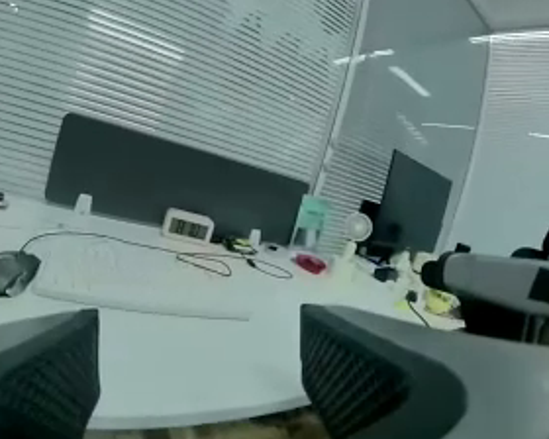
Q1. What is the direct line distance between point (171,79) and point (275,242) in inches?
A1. 24.8 inches

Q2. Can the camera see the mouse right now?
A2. Yes

